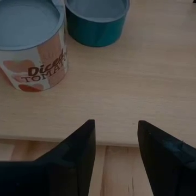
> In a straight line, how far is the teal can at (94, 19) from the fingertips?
Distance is 110 mm.
